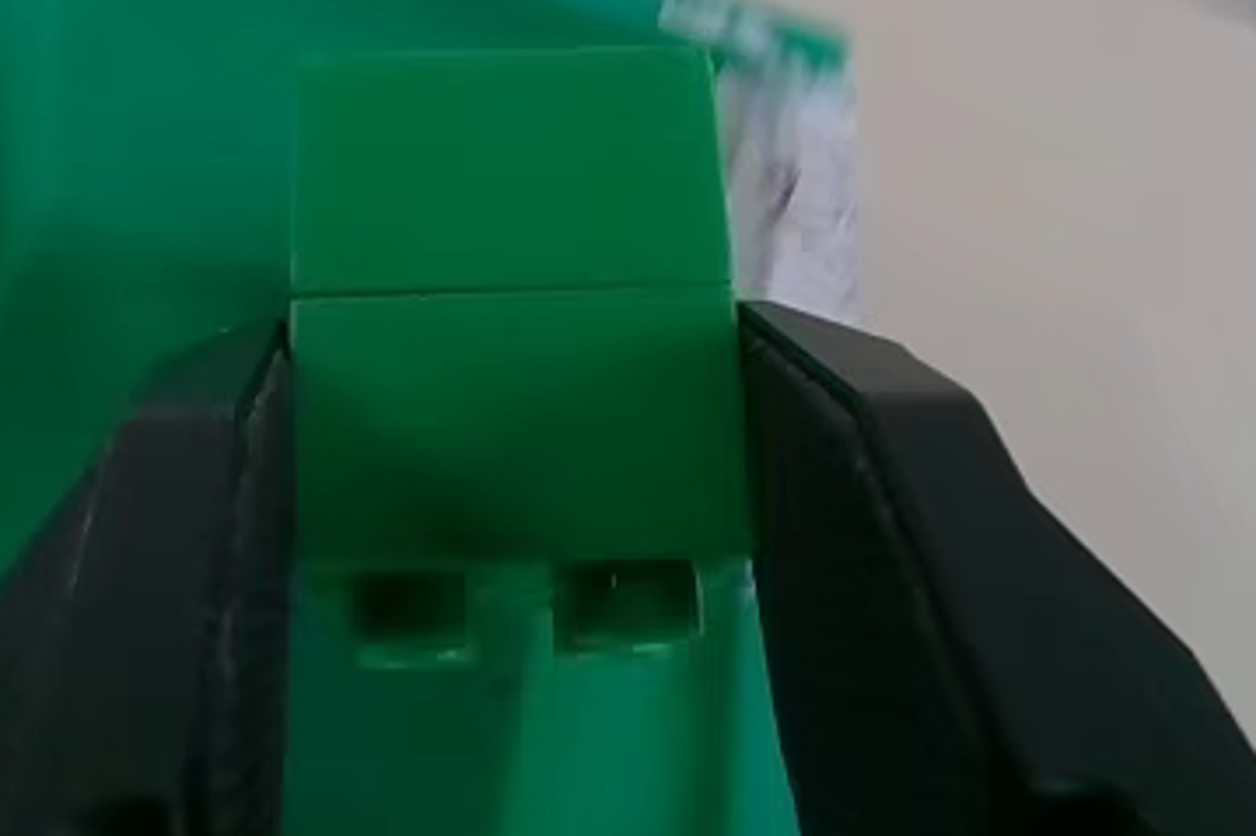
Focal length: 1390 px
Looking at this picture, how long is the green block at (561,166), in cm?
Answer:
3.0 cm
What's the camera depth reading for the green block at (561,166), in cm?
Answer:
9.8 cm
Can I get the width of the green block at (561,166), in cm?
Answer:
1.8 cm
